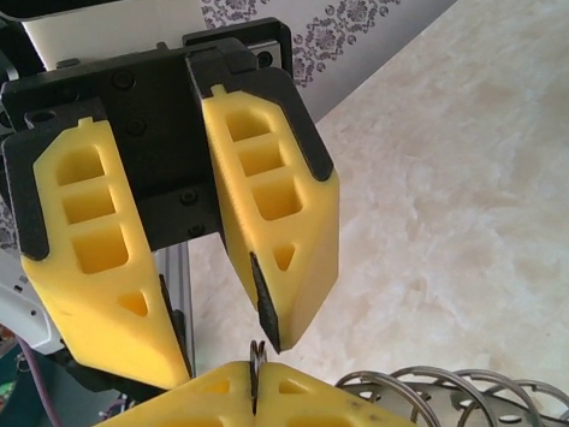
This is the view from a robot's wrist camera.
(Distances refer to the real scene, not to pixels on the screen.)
Q: Report the point-to-point distance between the point at 430,42 and the point at 556,347. Roughly is fine. Use a full sentence.
A: Measured point to point, the point at 430,42 and the point at 556,347 are 45 centimeters apart.
Q: Report the point-to-point distance between the point at 367,168 and the point at 17,124. Roughly is fine. Use a full sentence.
A: Measured point to point, the point at 367,168 and the point at 17,124 are 47 centimeters apart.
Q: Report the point-to-point distance between the point at 273,4 and the point at 166,362. Roughly is fine. Use a full sentence.
A: Measured point to point, the point at 273,4 and the point at 166,362 are 66 centimeters apart.
Q: How far back is the point at 17,124 relative to the point at 166,362, as seen by the camera? Roughly is fine. Use a full sentence.
A: Taking the point at 166,362 as the reference, the point at 17,124 is farther away by 4 centimeters.
Q: Estimate depth: the point at 273,4. Roughly is fine. Use a full sentence.
A: The point at 273,4 is at a depth of 66 centimeters.
Q: How far back from the lens is the point at 19,106? Roughly is fine. Use a full sentence.
A: Looking through the camera, the point at 19,106 is about 12 centimeters away.
Q: which is deeper the point at 367,168 or the point at 556,347
Use a full sentence.
A: In terms of distance to the camera, between the point at 367,168 and the point at 556,347 the larger belongs to the point at 367,168.
